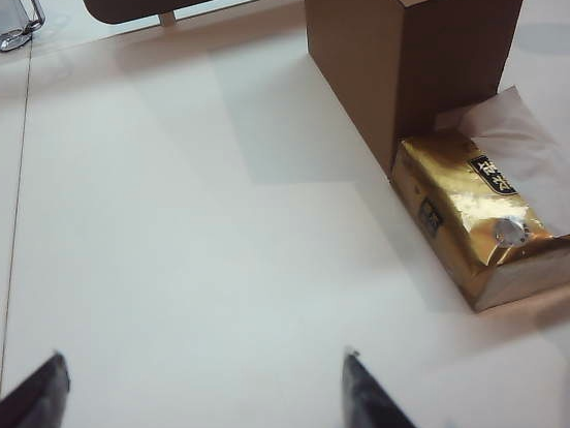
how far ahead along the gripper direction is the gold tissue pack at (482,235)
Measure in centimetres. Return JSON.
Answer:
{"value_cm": 20.0}
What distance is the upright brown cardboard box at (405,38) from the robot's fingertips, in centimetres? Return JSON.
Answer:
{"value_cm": 29.6}
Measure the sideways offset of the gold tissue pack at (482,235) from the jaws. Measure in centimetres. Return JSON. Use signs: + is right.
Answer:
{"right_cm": 16.6}
